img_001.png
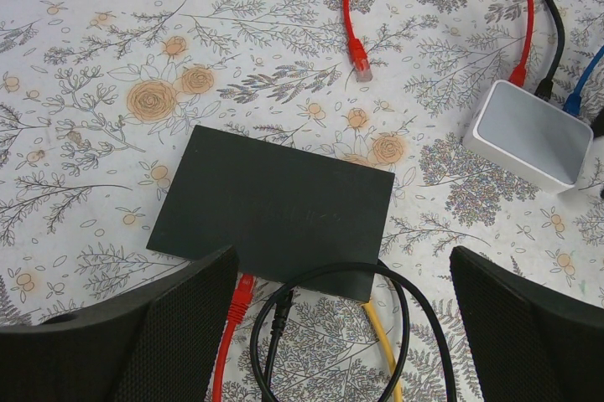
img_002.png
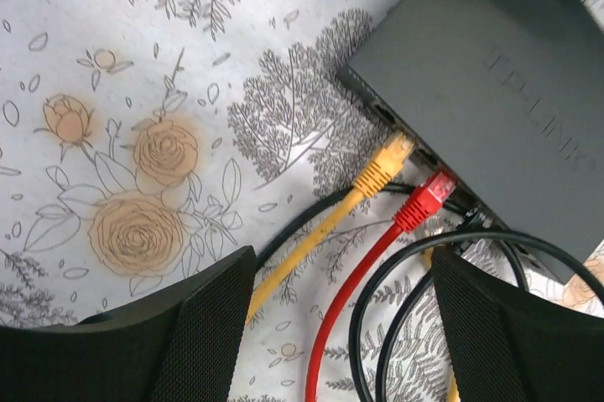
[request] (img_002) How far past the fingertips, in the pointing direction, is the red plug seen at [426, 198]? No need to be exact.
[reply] 31 millimeters
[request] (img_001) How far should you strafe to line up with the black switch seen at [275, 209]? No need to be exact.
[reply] 53 millimeters to the left
